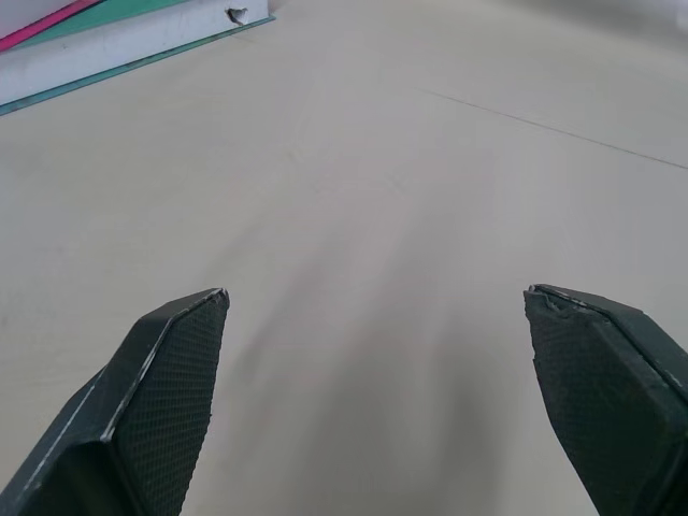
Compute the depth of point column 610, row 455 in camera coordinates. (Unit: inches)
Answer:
2.6in
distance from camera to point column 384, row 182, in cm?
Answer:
22.8cm
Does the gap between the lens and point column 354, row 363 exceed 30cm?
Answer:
no
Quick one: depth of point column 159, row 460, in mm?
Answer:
65mm
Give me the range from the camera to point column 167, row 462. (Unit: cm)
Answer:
6.7cm
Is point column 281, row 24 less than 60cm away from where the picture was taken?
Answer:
yes
